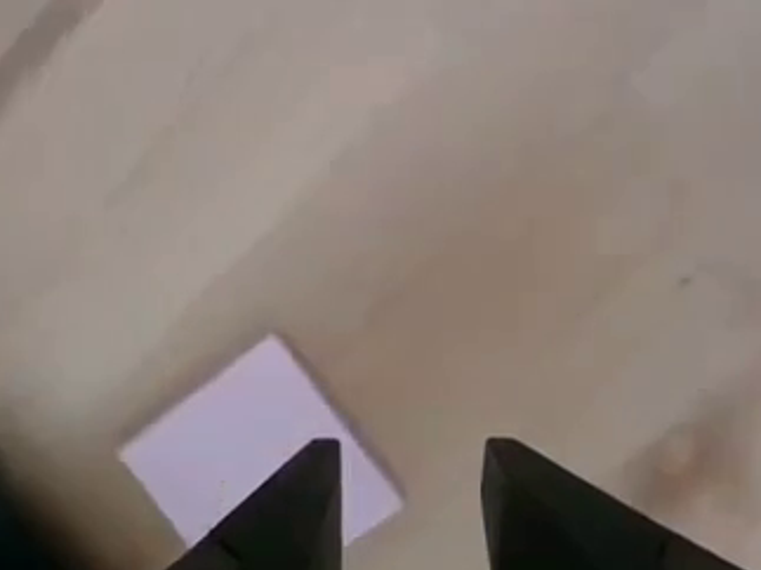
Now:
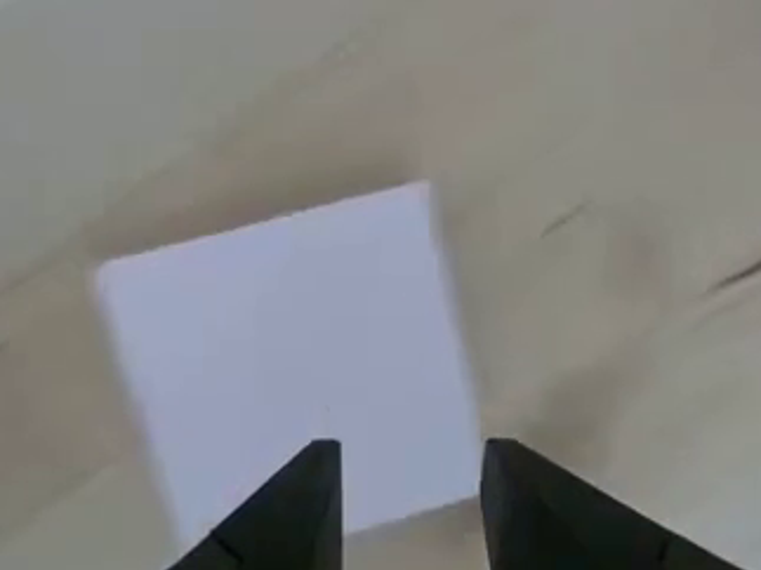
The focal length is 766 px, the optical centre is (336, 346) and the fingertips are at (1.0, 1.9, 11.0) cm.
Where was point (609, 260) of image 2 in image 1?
[725, 301]
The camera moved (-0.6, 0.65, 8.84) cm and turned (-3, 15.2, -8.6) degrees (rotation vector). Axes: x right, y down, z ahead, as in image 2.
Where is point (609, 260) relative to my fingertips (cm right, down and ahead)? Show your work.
Match in image 1: (725, 301)
Lens distortion: small
With the camera's turn undone = (725, 301) rotated by (3, -15.2, 8.6) degrees = (501, 306)
Shift in x = 501 - 609 = -108 px
Pixels from centre = 501 - 336 = 165 px
Depth = (focal length · move right - pixels from centre · move ahead) / shift = (766 · (-0.6) - 165 · 8.84) / (-108) = (-459.6 - 1458.6) / (-108) = -1918.2 / (-108) = 17.8 cm
Right of the camera = (x - centre x) · depth / focal length = (609 - 336) · 17.8 / 766 = 6.3 cm
Down from the camera = (y - centre y) · depth / focal length = (260 - 346) · 17.8 / 766 = -2.0 cm
From the fingertips = (right, down, depth) - fingertips = (6.3, -2.0, 17.8) - (1.0, 1.9, 11.0) = (5.3, -3.9, 6.8) cm
If I closed now, would that point be between the fingertips? no
